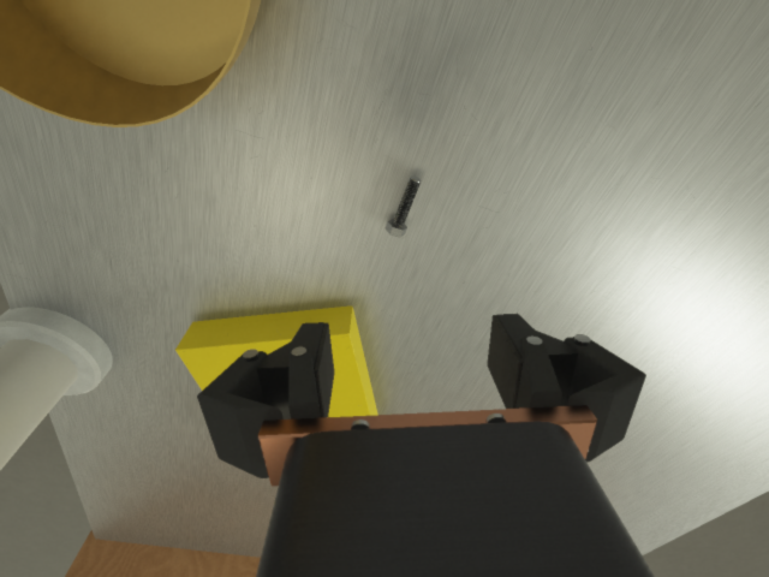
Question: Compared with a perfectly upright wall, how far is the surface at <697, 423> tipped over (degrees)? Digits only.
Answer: 90

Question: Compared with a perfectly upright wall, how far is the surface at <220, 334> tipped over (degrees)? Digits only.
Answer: 0

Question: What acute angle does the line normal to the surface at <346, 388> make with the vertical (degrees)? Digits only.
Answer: 0

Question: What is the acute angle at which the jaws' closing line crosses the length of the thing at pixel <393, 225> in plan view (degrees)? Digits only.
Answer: 70

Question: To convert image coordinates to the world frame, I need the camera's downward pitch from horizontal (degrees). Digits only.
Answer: 54

